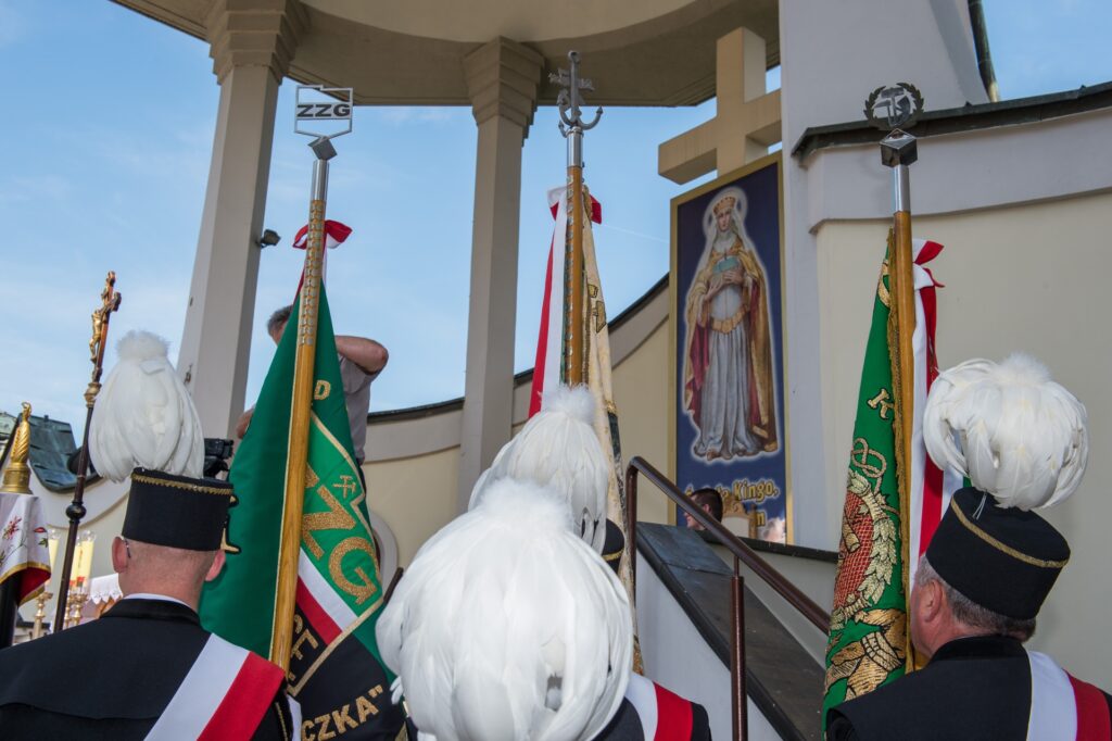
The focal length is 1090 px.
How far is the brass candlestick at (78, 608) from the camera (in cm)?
666.4
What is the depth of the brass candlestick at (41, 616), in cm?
620.3
